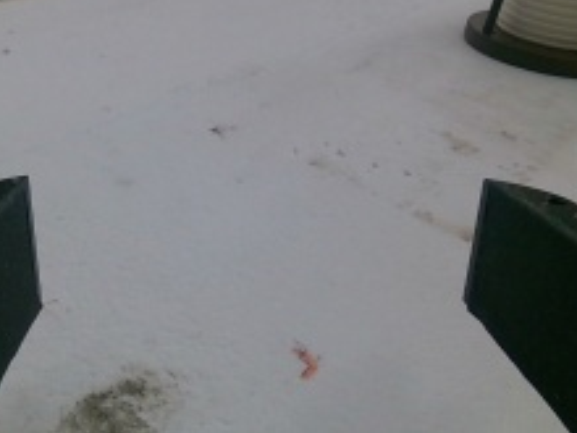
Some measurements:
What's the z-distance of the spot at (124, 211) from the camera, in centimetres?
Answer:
20.6 cm
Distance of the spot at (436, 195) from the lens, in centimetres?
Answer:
24.4 cm
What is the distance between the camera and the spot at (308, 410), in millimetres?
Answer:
149 mm
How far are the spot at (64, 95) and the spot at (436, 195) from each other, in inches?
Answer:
7.3 in
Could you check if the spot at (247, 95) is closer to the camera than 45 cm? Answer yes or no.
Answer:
yes
